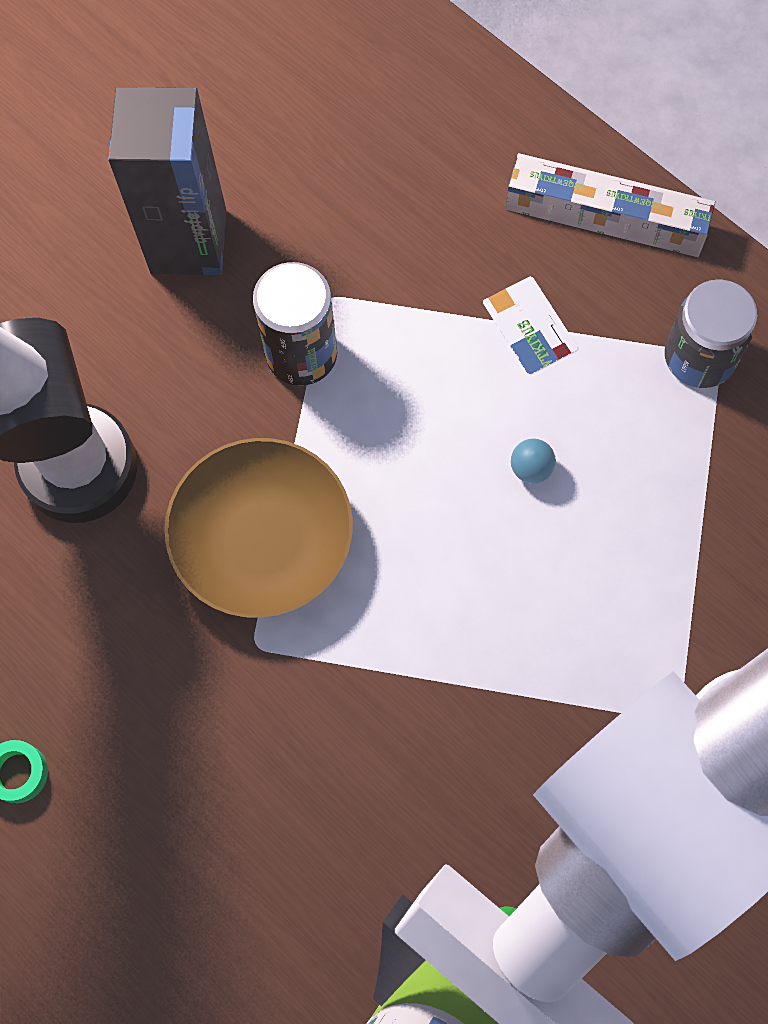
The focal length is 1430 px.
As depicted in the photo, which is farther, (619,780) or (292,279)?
(292,279)

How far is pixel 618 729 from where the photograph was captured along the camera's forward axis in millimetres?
692

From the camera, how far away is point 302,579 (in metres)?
1.247

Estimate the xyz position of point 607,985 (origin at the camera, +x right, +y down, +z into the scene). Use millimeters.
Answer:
(179, 380, 1150)

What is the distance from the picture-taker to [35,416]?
3.520ft

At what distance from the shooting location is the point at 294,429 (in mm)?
1302

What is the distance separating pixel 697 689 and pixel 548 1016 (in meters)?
0.505

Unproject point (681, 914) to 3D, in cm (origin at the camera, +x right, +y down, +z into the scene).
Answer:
(14.2, 19.1, 68.1)

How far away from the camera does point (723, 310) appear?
1.226 m

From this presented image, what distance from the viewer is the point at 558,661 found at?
4.040 feet

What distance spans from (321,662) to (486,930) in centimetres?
46.9

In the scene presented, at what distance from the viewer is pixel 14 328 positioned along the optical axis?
1096 mm

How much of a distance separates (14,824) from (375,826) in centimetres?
30.2

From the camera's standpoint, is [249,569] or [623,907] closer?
[623,907]

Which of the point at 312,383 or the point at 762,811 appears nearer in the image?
the point at 762,811

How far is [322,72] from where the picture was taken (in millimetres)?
1419

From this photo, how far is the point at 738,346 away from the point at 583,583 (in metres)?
0.244
